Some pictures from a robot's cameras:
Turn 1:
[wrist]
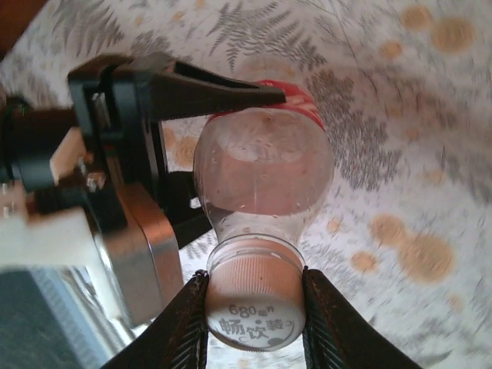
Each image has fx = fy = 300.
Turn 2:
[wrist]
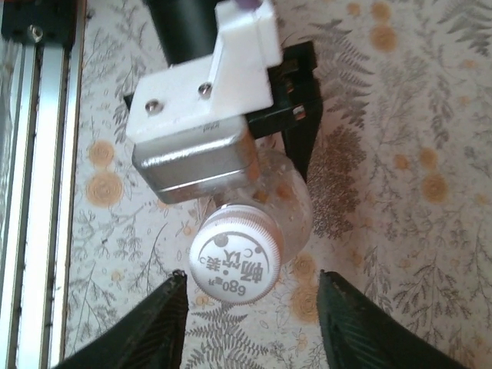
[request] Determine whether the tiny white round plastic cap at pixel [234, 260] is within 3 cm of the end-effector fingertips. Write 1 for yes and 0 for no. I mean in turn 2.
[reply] 1
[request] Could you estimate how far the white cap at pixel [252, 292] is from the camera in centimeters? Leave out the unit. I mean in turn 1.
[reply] 8.3
